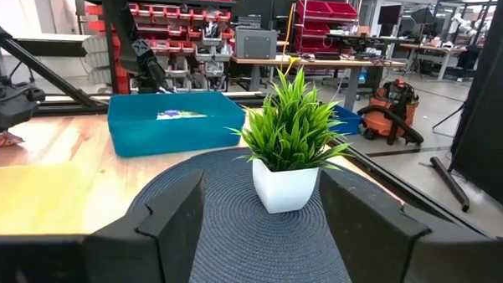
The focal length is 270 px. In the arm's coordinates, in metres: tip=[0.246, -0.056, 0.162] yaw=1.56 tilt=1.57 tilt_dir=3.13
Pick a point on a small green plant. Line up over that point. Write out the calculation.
Small green plant: pixel (290, 141)
Going straight down, the gripper lands: below the image
Gap right in the image ~ 0.054 m
Gap up in the image ~ 0.194 m
Image right, in the arm's axes = (cos(yaw), sin(yaw)) = (cos(1.56), sin(1.56)) = (0.011, 1.000)
Image up, in the arm's axes = (-sin(yaw), cos(yaw)) = (-1.000, 0.011)
Move = gap right * image right + gap up * image up = 0.054 * (0.011, 1.000) + 0.194 * (-1.000, 0.011) = (-0.193, 0.056) m
Target = tip + move = (0.246, -0.056) + (-0.193, 0.056) = (0.053, 0.000) m
Length of the move = sqrt((-0.193)**2 + 0.056**2) = 0.201 m
Already lined up (within 0.02 m)? 0.201 >= 0.02, so no
